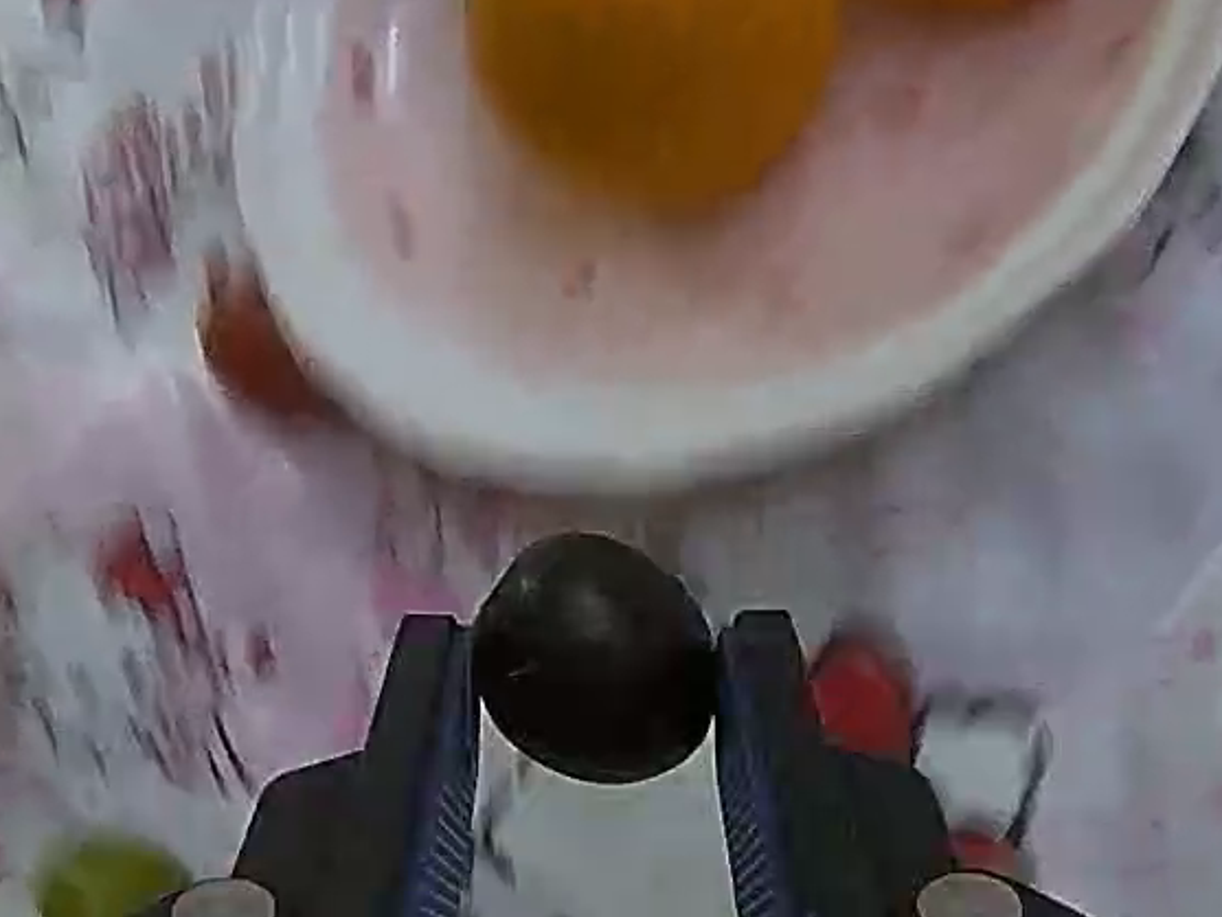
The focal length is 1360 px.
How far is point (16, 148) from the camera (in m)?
0.322
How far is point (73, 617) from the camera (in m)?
0.270
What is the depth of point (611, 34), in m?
0.197
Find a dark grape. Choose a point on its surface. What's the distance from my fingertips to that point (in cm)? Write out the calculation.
Where the fingertips would meet: pixel (607, 687), depth ~ 12.9 cm
Dark grape: pixel (595, 657), depth ~ 11.7 cm
Ahead = object depth - fingertip depth = 11.7 - 12.9 = -1.2 cm
Right of the fingertips ~ -0.1 cm
Down from the fingertips ~ -0.6 cm
Distance = sqrt(ahead**2 + right**2 + down**2) = sqrt((-1.2)**2 + (-0.1)**2 + (-0.6)**2) = 1.3 cm
